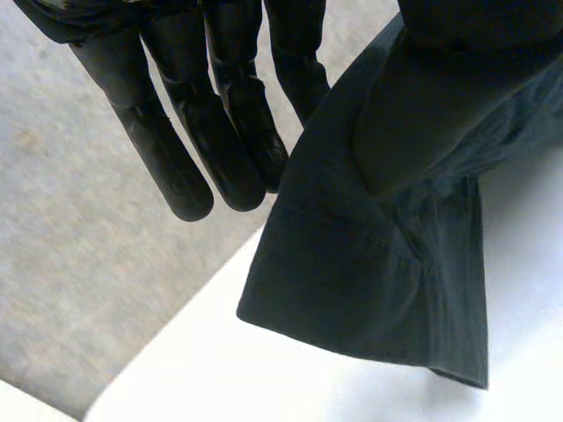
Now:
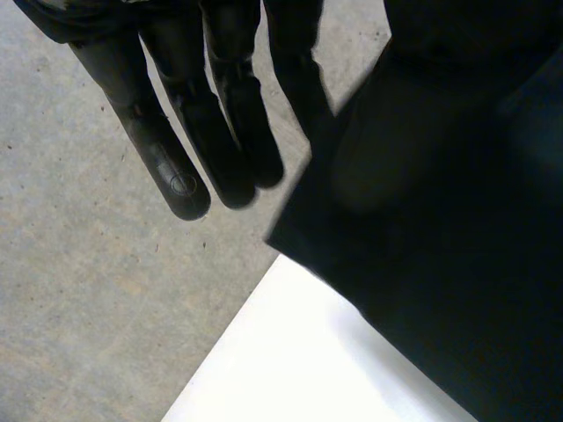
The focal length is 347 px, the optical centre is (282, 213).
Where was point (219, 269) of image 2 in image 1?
[186, 265]
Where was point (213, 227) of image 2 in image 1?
[187, 235]
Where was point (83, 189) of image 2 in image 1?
[97, 194]
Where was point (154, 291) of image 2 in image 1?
[136, 275]
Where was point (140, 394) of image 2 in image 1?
[110, 350]
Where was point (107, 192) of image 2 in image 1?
[116, 199]
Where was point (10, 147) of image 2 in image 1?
[47, 154]
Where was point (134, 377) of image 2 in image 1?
[108, 337]
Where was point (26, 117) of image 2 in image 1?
[65, 134]
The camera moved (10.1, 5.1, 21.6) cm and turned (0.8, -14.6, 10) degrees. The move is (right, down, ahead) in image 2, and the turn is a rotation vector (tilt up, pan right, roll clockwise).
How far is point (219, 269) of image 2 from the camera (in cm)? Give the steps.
Match in image 1: (186, 265)
Lens distortion: small
Corrected for the turn = (186, 265) rotated by (-0.8, 14.6, -10) degrees = (287, 276)
Parallax in x = 287 - 219 = 68 px
Pixels from centre = 287 - 282 = 5 px
Depth = (focal length * move right - pixels from centre * move ahead) / parallax = (347 * 10.1 - 5 * 21.6) / 68 = (3504.7 - 108) / 68 = 3396.7 / 68 = 50.0 cm
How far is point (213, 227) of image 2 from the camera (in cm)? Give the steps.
Match in image 1: (187, 235)
Lens distortion: small
Corrected for the turn = (187, 235) rotated by (-0.8, 14.6, -10) degrees = (283, 247)
Parallax in x = 283 - 213 = 70 px
Pixels from centre = 283 - 282 = 1 px
Depth = (focal length * move right - pixels from centre * move ahead) / parallax = (347 * 10.1 - 1 * 21.6) / 70 = (3504.7 - 21.6) / 70 = 3483.1 / 70 = 49.8 cm
